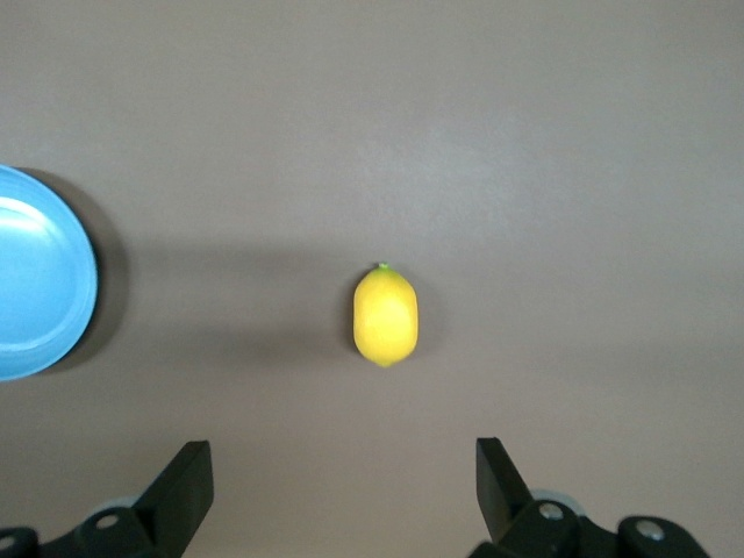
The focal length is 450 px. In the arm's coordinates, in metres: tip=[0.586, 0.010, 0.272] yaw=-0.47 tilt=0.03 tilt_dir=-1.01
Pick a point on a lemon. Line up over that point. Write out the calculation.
Lemon: pixel (386, 308)
Going straight down, the gripper lands at: (354, 314)
Error right in the picture ≈ 0.028 m
Error up in the picture ≈ 0.007 m
Picture right, in the arm's axes = (cos(yaw), sin(yaw)) = (cos(-0.47), sin(-0.47)) = (0.892, -0.453)
Picture up, in the arm's axes = (-sin(yaw), cos(yaw)) = (0.453, 0.892)
Move = error right × picture right + error up × picture up = 0.028 × (0.892, -0.453) + 0.007 × (0.453, 0.892) = (0.028, -0.006) m
Target = tip + move = (0.586, 0.010) + (0.028, -0.006) = (0.614, 0.004) m
Distance to move = √(0.028² + (-0.006)²) = 0.029 m
Lined up already (within 0.02 m)? 0.029 ≥ 0.02, so no
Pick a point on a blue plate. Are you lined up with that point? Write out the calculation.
Blue plate: pixel (48, 260)
Going straight down, the gripper lands at: (354, 314)
Error right in the picture ≈ -0.282 m
Error up in the picture ≈ 0.047 m
Picture right, in the arm's axes = (cos(yaw), sin(yaw)) = (cos(-0.47), sin(-0.47)) = (0.892, -0.453)
Picture up, in the arm's axes = (-sin(yaw), cos(yaw)) = (0.453, 0.892)
Move = error right × picture right + error up × picture up = -0.282 × (0.892, -0.453) + 0.047 × (0.453, 0.892) = (-0.230, 0.170) m
Target = tip + move = (0.586, 0.010) + (-0.230, 0.170) = (0.356, 0.180) m
Distance to move = √((-0.230)² + 0.170²) = 0.286 m
Lined up (within 0.02 m)? 0.286 ≥ 0.02, so no
